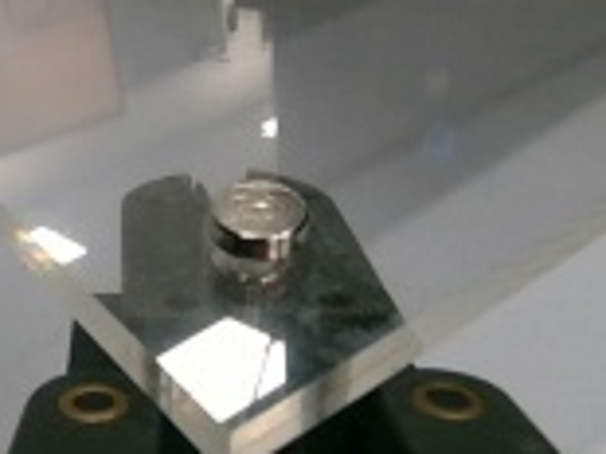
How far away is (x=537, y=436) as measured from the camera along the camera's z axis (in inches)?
2.91

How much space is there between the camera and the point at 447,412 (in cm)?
7.7

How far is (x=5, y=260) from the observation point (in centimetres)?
14.4

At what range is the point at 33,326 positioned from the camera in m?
0.137

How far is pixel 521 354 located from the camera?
0.523 feet

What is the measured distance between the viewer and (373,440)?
0.254ft
